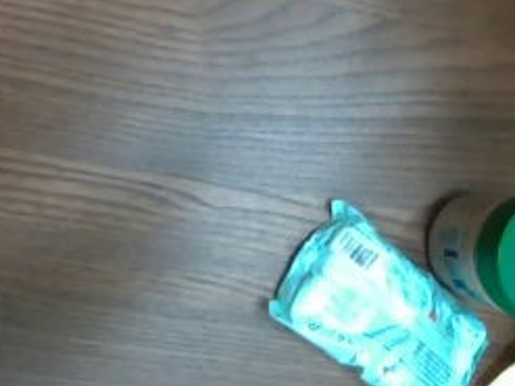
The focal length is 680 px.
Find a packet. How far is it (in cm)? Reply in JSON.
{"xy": [359, 301], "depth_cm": 39.0}
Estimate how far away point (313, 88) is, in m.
0.423
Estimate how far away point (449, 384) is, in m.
0.387
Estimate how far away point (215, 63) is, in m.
0.411
